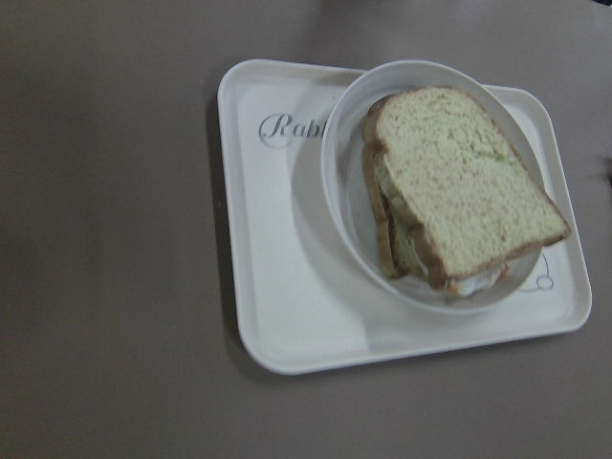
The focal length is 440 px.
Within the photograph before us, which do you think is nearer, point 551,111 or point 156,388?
point 156,388

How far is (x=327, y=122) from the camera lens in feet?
1.06

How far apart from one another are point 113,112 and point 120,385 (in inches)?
6.62

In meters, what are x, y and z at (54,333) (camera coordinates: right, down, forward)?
(-0.140, 0.056, 0.246)

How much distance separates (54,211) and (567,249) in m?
0.41

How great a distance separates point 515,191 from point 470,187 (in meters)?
0.04

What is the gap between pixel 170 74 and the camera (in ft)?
1.00

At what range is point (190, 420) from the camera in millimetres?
261

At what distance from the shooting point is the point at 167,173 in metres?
0.29

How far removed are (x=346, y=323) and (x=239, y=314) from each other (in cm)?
7.7

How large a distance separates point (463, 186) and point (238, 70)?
177 millimetres

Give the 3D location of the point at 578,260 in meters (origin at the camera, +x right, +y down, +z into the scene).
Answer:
(0.241, 0.025, 0.394)

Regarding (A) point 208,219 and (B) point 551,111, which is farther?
(B) point 551,111

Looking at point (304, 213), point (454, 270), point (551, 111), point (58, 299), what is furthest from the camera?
point (551, 111)

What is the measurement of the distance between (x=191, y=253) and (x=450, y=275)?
0.17 meters

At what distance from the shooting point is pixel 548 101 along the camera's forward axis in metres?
0.44

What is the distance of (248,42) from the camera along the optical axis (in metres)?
0.33

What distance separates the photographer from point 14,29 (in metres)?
0.28

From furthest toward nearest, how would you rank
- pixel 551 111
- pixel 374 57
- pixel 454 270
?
pixel 551 111
pixel 374 57
pixel 454 270

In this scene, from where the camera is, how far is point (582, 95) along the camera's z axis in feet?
1.51

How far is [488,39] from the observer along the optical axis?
1.405ft

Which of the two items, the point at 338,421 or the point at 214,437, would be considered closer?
the point at 214,437

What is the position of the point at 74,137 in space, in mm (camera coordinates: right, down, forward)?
(-143, -58, 273)
